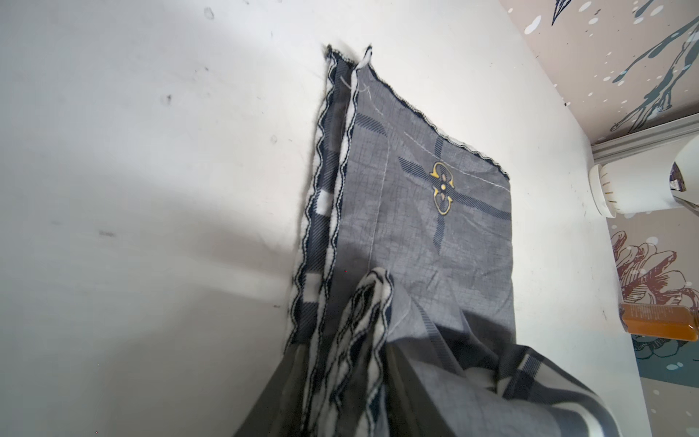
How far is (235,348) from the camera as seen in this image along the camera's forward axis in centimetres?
9.4

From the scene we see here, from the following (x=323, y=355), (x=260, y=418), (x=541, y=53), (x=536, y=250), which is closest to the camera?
(x=260, y=418)

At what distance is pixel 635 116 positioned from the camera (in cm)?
58.8

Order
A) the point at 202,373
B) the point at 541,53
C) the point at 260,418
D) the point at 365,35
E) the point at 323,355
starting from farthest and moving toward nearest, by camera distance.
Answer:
the point at 541,53 > the point at 365,35 > the point at 323,355 > the point at 202,373 > the point at 260,418

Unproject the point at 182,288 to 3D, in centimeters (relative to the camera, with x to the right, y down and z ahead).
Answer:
(-5.9, 2.5, 8.8)

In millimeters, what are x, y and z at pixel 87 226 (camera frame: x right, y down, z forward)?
(-82, 4, 77)

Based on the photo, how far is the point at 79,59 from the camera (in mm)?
83

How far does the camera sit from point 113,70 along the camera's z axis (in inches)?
3.45

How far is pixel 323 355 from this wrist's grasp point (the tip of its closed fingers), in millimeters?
22

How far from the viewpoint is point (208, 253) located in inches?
3.73

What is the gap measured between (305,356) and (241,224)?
5.7 cm

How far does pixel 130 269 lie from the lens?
0.266 feet

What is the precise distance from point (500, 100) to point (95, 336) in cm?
40.4

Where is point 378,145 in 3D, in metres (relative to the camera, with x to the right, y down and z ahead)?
(0.020, -0.041, 0.154)

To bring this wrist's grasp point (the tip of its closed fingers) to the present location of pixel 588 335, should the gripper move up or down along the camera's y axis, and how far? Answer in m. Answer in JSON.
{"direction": "down", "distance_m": 0.110}

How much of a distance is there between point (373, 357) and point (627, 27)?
695 mm

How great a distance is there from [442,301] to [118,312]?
15.8cm

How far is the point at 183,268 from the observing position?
3.52 inches

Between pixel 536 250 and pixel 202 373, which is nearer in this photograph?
pixel 202 373

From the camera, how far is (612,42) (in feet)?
1.477

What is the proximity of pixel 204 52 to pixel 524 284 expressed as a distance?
0.314 m

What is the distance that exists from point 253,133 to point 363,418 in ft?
0.369

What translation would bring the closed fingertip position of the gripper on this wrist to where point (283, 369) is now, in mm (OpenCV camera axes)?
(-20, -4, -17)

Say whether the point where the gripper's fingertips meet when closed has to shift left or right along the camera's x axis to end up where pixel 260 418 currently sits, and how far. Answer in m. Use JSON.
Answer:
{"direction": "left", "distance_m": 0.021}

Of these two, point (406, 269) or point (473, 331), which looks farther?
point (473, 331)

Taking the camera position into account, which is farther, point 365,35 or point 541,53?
point 541,53

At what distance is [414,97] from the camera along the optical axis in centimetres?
19.6
